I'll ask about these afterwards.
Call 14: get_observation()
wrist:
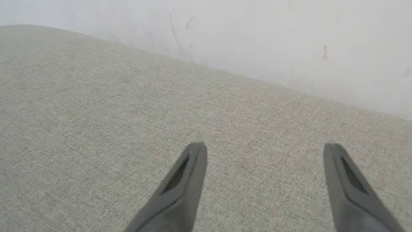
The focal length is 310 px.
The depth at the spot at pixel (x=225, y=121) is 253 mm.
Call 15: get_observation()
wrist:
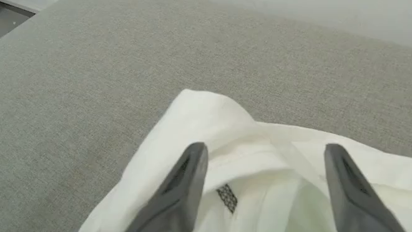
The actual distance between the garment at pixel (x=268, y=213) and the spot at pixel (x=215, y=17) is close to 356 mm.
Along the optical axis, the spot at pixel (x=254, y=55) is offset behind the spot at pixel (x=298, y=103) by 66 mm.
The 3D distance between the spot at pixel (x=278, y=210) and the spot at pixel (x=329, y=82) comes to 199 mm.
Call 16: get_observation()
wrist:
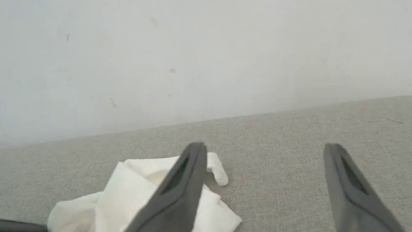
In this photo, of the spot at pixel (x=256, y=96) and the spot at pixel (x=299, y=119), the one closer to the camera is the spot at pixel (x=299, y=119).
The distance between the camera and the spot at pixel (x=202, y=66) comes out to 555 mm.
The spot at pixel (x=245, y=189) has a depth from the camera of 306 mm.
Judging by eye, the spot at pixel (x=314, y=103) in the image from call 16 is 571 mm from the camera.
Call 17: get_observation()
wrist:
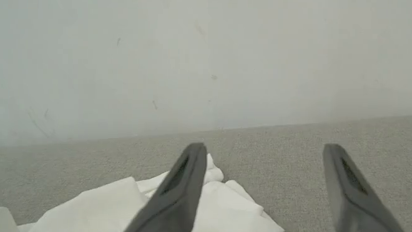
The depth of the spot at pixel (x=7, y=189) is 431 mm.
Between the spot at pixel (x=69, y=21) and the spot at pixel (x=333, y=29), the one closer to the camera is the spot at pixel (x=333, y=29).
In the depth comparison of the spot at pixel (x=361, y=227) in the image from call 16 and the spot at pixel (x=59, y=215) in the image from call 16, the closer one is the spot at pixel (x=361, y=227) in the image from call 16.
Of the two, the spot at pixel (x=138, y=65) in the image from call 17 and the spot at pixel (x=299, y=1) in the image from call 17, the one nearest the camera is the spot at pixel (x=299, y=1) in the image from call 17.
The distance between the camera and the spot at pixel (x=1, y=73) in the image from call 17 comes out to 649 mm.
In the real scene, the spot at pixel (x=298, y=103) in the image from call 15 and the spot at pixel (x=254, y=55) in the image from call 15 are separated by 93 mm, point to point.
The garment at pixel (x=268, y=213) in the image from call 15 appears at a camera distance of 136 mm.
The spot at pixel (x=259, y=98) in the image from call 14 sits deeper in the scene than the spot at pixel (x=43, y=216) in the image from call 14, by 104 mm.
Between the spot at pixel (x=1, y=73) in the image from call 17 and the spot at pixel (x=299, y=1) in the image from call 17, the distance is 566 mm.
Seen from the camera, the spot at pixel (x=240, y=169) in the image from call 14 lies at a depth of 203 mm.
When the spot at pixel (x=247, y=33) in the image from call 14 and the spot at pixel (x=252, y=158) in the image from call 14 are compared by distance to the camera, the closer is the spot at pixel (x=252, y=158) in the image from call 14.
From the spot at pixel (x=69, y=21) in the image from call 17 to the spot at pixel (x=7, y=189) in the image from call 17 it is 285 mm.
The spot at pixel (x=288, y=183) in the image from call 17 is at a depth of 330 mm.
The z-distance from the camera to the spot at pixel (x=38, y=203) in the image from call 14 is 193 mm.
